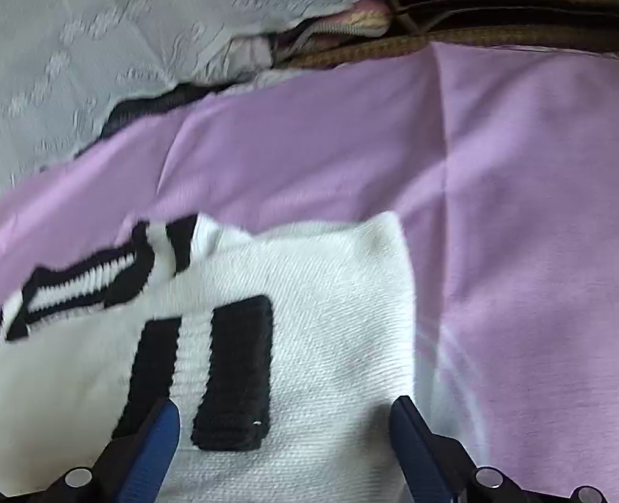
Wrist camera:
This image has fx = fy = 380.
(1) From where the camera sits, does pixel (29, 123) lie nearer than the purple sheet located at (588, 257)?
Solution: No
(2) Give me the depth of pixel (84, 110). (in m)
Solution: That's 0.517 m.
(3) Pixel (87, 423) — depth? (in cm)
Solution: Looks like 12.7 cm.
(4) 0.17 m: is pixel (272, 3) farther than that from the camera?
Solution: Yes
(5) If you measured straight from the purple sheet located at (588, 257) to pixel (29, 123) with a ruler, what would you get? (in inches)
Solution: Around 30.2 in, point to point.
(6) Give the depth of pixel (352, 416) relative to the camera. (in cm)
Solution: I'd estimate 10.9 cm.
